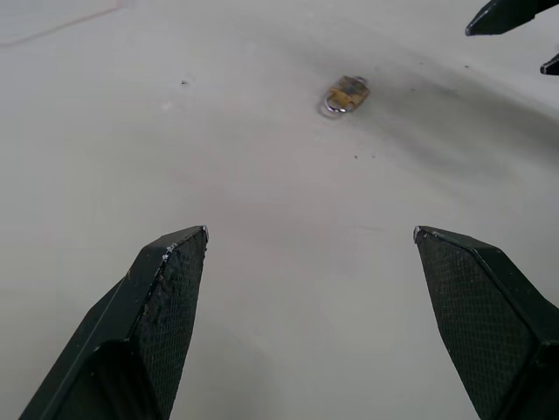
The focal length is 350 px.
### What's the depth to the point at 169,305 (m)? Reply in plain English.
It's 0.071 m away.

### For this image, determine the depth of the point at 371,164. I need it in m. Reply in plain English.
That's 0.204 m.

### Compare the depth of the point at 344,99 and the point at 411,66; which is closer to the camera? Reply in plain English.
I'd say the point at 344,99.

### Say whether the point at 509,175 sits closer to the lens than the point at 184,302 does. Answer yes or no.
no

